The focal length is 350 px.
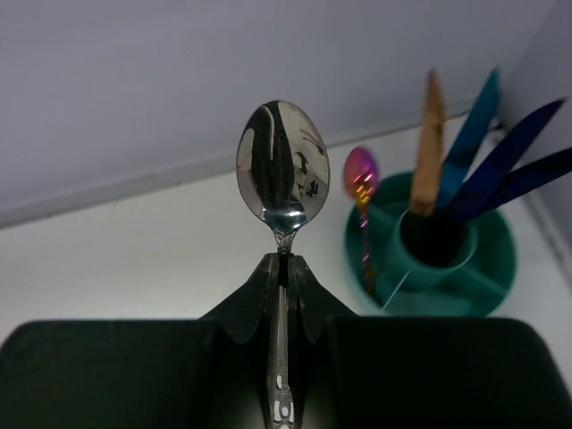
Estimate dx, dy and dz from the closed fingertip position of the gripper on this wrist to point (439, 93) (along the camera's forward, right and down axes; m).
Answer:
(0.082, 0.104, -0.100)

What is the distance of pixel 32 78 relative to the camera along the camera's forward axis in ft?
1.040

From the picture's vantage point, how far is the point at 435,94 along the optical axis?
0.762 ft

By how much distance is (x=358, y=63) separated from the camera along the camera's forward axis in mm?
385

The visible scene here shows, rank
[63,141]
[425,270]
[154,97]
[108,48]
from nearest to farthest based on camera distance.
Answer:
[425,270], [108,48], [154,97], [63,141]

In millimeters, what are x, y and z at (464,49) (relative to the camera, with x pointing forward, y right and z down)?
(398, 208, -187)

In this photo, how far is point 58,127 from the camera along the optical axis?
37.5cm

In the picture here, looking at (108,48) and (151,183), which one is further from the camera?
(151,183)

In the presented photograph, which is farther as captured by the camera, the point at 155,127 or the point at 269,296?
the point at 155,127

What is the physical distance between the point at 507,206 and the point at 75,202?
54.9 centimetres

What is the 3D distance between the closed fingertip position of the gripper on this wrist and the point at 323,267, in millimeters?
262

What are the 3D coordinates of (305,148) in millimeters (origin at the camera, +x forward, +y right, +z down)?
(121, 8, -22)

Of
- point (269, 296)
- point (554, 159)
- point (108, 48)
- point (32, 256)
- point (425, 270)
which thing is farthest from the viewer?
point (32, 256)

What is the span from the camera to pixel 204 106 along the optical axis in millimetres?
395

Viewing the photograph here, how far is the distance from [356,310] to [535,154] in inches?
12.07

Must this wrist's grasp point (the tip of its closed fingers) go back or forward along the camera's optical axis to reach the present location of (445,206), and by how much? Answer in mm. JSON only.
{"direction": "forward", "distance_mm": 131}

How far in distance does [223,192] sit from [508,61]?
39.2 centimetres

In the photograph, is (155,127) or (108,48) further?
(155,127)

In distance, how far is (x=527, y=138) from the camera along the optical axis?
22.2cm

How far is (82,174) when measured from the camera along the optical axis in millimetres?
456

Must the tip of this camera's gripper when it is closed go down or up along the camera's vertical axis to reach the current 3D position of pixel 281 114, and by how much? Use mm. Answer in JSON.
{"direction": "up", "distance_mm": 55}

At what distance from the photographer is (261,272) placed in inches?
4.65

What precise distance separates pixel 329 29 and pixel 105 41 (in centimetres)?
20.3

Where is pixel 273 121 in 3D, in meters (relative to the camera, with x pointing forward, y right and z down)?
(0.122, -0.003, -0.032)

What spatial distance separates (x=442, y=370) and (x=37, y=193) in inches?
22.09

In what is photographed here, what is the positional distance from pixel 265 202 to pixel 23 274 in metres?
0.459

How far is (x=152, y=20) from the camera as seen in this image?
292 mm
